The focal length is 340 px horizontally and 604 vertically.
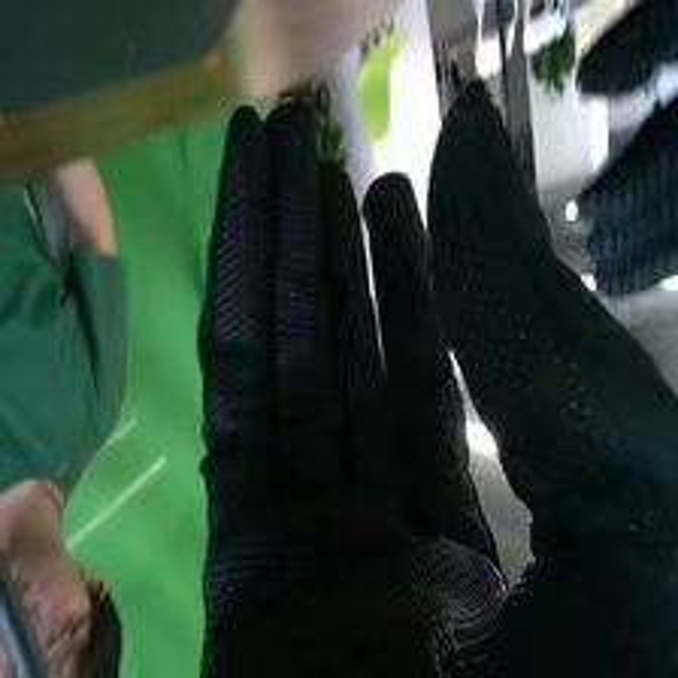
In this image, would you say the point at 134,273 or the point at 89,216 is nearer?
the point at 89,216

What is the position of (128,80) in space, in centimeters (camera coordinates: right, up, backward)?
(-16.1, 10.9, -25.5)

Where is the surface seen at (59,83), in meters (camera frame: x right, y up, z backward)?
(-0.181, 0.091, -0.217)

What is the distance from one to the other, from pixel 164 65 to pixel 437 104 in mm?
3182

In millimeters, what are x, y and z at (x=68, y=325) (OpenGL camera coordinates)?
(-562, 13, -694)

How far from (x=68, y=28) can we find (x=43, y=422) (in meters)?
0.66

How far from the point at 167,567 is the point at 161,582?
3.4 cm

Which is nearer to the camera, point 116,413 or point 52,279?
point 52,279

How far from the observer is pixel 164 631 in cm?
126.7

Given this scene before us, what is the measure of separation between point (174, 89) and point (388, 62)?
252.3 cm

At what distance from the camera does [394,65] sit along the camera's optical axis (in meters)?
2.70

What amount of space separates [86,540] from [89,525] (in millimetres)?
32

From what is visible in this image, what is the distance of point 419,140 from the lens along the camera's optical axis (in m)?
2.92

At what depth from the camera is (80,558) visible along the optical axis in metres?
1.10

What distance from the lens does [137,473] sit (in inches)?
46.26

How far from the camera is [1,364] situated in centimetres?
60.7

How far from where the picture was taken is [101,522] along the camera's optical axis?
1.12 meters

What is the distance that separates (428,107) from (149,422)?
8.714ft

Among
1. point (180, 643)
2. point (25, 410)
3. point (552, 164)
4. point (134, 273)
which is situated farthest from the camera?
point (552, 164)

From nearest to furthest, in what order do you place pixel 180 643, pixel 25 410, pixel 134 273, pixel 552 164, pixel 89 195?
pixel 25 410
pixel 89 195
pixel 134 273
pixel 180 643
pixel 552 164

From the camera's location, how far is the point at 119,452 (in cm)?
113.5

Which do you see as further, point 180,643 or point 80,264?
point 180,643

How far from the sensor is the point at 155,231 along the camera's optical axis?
1135 millimetres
